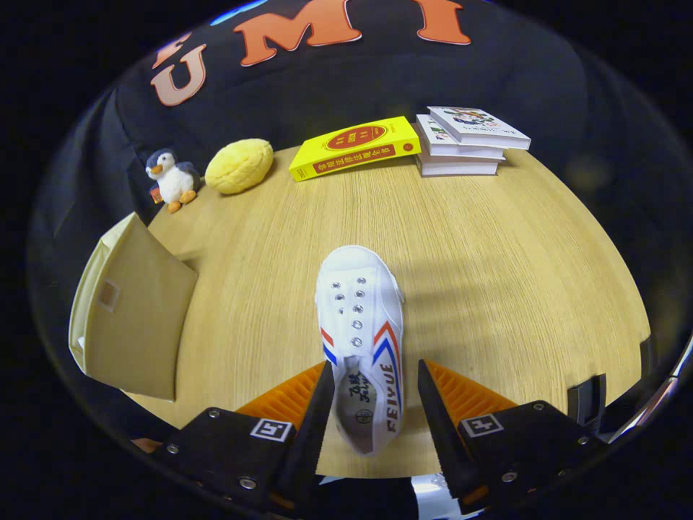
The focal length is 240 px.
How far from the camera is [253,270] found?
33.3 cm

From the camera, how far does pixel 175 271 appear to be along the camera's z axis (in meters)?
0.30

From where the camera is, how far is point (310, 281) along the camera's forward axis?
298 mm

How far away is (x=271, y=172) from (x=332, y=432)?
0.57 m

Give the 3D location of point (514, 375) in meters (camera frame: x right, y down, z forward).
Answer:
(0.164, 0.132, 0.164)

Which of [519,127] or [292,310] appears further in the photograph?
[519,127]

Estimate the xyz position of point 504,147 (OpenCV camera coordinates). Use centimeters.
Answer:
(27.5, -23.9, 30.9)

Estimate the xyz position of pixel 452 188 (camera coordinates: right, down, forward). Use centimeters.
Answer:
(17.1, -13.9, 34.8)

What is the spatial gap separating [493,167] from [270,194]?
0.43m

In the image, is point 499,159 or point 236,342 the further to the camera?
point 499,159

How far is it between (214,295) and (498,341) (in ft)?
1.26

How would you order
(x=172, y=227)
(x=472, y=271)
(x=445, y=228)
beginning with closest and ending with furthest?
(x=472, y=271) → (x=445, y=228) → (x=172, y=227)

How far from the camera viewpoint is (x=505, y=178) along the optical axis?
0.34 metres

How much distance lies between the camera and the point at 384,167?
41.9 centimetres

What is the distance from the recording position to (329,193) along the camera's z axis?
40.2cm

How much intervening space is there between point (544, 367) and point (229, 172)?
63.0cm

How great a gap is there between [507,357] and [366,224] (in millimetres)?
266

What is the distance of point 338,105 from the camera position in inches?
21.13

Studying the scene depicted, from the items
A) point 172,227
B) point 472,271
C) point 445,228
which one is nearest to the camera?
point 472,271

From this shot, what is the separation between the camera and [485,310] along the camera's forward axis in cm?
21.9

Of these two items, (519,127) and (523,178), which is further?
(519,127)

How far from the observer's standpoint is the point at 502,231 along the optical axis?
0.27 meters

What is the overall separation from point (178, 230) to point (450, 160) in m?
0.62
